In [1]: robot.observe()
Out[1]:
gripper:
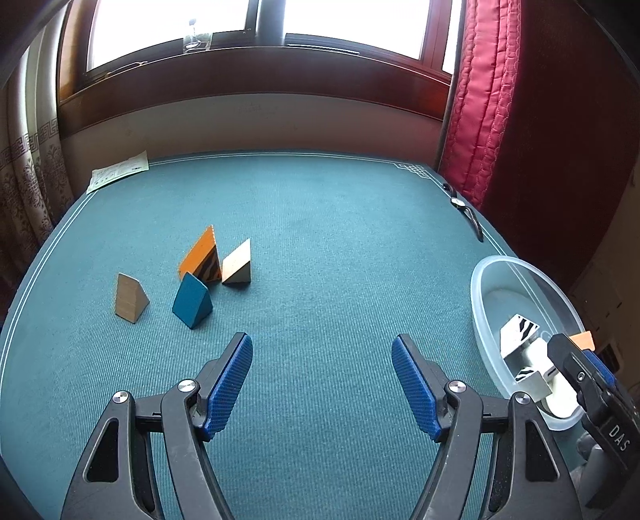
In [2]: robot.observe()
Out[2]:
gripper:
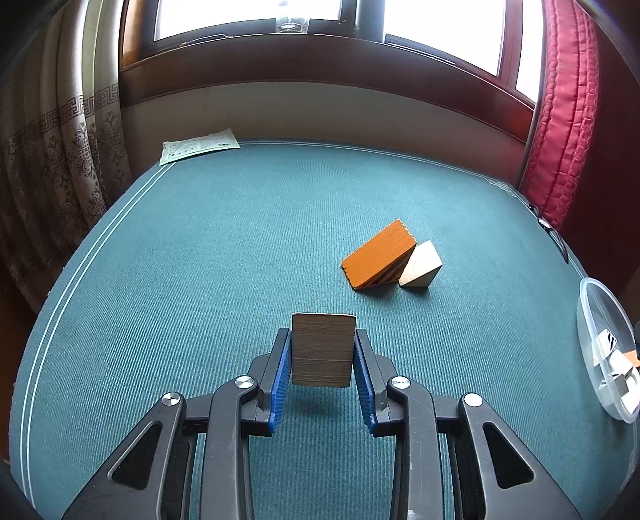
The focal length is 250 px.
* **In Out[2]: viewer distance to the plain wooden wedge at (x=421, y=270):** 18.5 cm
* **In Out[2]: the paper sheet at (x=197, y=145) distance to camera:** 36.6 cm
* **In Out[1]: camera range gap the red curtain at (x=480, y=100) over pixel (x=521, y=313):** 9.5 cm
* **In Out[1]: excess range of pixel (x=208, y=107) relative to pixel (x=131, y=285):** 24.0 cm
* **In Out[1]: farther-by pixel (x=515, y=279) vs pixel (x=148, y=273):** 5.5 cm
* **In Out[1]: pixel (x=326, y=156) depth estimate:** 46.4 cm
